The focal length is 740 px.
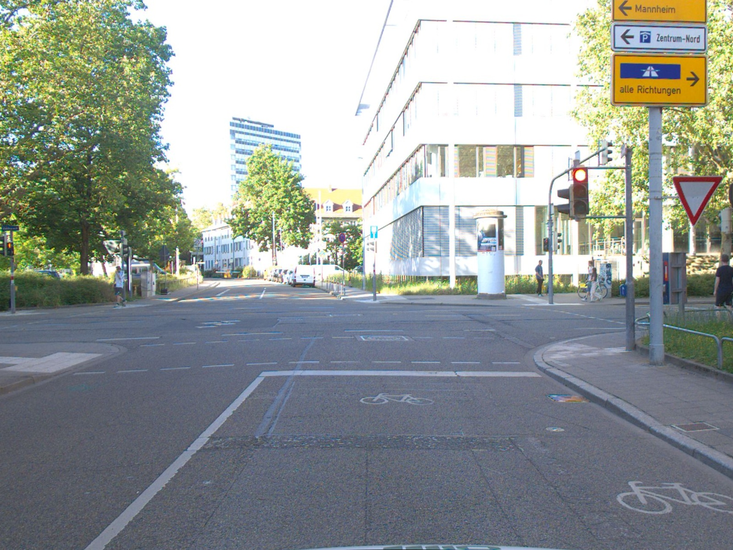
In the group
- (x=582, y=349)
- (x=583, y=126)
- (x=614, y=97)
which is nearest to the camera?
(x=614, y=97)

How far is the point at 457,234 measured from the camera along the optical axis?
1857 inches

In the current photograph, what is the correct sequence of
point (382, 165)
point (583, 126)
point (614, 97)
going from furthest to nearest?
point (382, 165) > point (583, 126) > point (614, 97)

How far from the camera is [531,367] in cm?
1204

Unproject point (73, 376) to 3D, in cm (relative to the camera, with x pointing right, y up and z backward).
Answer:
(-481, -158, -1242)

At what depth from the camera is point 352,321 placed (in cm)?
2159

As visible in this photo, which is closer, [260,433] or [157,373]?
[260,433]

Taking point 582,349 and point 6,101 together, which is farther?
point 6,101

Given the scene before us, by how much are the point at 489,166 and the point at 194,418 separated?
4128 cm

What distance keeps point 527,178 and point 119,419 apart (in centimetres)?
4195

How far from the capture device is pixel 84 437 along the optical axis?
7486 mm

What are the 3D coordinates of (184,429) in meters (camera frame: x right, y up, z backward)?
(-1.82, -1.48, -7.54)

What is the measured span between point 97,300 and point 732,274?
28989 millimetres

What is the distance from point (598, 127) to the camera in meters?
35.7

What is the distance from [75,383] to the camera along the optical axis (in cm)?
1138

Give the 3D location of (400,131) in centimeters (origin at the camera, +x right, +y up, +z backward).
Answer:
(261, 1061, -5721)

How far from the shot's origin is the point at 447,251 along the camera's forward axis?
47075 mm

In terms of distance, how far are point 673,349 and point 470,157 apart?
4147cm

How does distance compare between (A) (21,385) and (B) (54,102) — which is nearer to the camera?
(A) (21,385)

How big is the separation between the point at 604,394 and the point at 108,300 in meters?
32.7

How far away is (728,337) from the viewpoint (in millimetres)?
11482

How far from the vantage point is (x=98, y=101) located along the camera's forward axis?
3300 centimetres

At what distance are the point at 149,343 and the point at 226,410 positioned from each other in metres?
9.34
